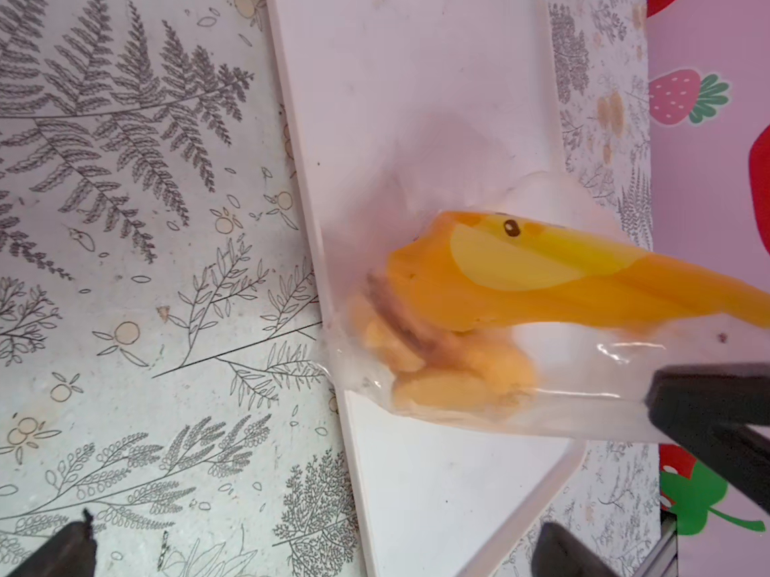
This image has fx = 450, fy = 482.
[request] from the fingertips, is the tray @ (422, 41) under 10 cm away
(Y/N)
[reply] N
